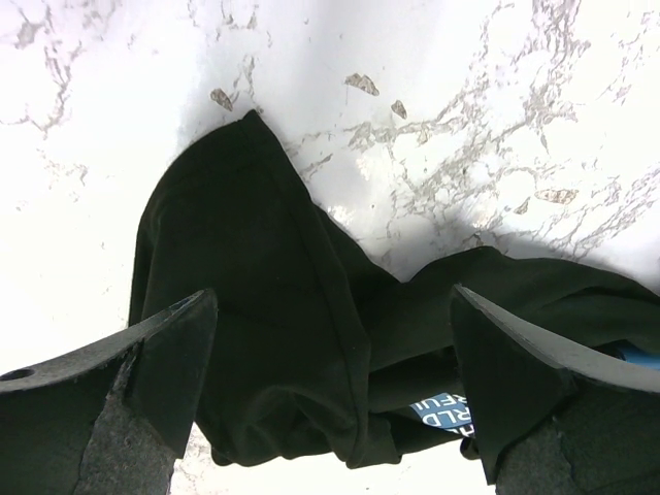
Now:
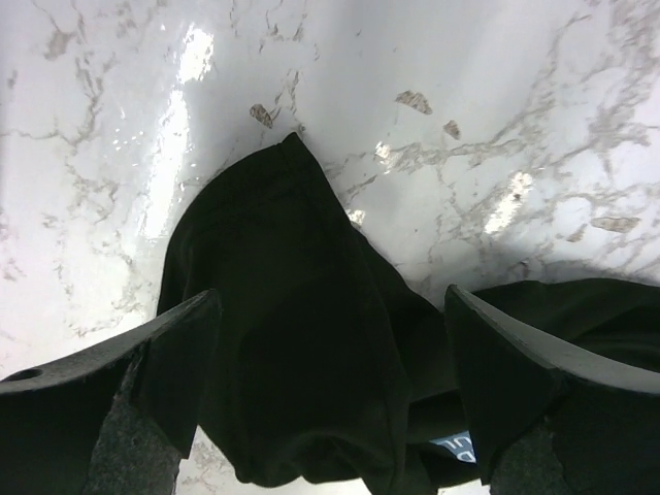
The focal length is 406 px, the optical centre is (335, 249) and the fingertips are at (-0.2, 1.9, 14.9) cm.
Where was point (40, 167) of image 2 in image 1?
[13, 152]
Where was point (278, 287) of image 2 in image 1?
[245, 257]
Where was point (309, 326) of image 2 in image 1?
[275, 292]
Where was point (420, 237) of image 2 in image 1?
[377, 213]
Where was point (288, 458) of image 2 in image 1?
[254, 421]
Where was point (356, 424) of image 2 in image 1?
[317, 380]
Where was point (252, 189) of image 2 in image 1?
[215, 166]
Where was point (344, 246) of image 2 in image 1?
[307, 222]
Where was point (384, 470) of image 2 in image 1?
[348, 431]
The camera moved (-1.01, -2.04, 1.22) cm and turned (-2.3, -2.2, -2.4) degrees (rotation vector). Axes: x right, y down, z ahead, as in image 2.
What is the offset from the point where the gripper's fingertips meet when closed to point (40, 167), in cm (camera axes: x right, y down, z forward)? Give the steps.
In image 1: (13, 152)
Lens distortion: small
Corrected for the turn = (13, 152) rotated by (2.3, 2.2, 2.4) degrees = (39, 125)
Parallax in y = 125 - 167 = -42 px
Pixels from centre = 125 - 249 = -124 px
Depth = (focal length * move down - pixels from centre * move ahead) / parallax = (406 * (-2.04) - (-124) * 1.22) / (-42) = (-828.24 - (-151.28)) / (-42) = -676.96 / (-42) = 16.1 cm
Right of the camera: about -11.9 cm
Down from the camera: about -3.3 cm
From the fingertips = (right, down, depth) - fingertips = (-11.9, -3.3, 16.1) - (-0.2, 1.9, 14.9) = (-11.7, -5.2, 1.2) cm
Is that point where the fingertips would close? no
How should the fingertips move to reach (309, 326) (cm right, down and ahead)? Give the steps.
In image 1: (275, 292)
Lens distortion: small
Corrected for the turn = (275, 292) rotated by (2.3, 2.2, 2.4) degrees = (290, 273)
Parallax in y = 273 - 326 = -53 px
Pixels from centre = 273 - 249 = 24 px
Depth = (focal length * move down - pixels from centre * move ahead) / parallax = (406 * (-2.04) - 24 * 1.22) / (-53) = (-828.24 - 29.28) / (-53) = -857.52 / (-53) = 16.2 cm
Right of the camera = (x - centre x) * depth / focal length = (309 - 335) * 16.2 / 406 = -1.0 cm
Down from the camera = (y - centre y) * depth / focal length = (326 - 249) * 16.2 / 406 = 3.1 cm
From the fingertips = (right, down, depth) - fingertips = (-1.0, 3.1, 16.2) - (-0.2, 1.9, 14.9) = (-0.8, 1.2, 1.3) cm
Is that point where the fingertips would close? maybe
